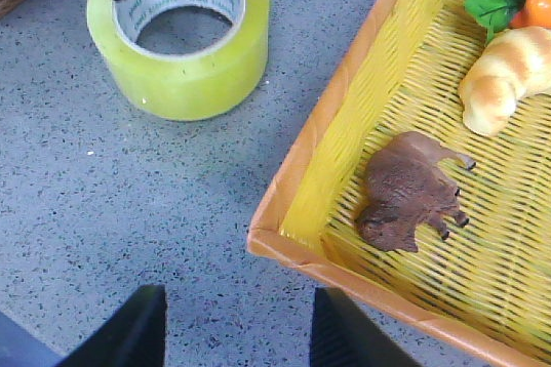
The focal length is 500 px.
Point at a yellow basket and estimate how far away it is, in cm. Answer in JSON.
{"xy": [487, 290], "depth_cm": 28.9}
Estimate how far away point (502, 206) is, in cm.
31.8
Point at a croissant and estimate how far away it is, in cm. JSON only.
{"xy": [526, 62], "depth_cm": 33.2}
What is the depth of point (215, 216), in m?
0.32
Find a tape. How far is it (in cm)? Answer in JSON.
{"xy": [198, 85], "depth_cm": 31.1}
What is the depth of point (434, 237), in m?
0.30
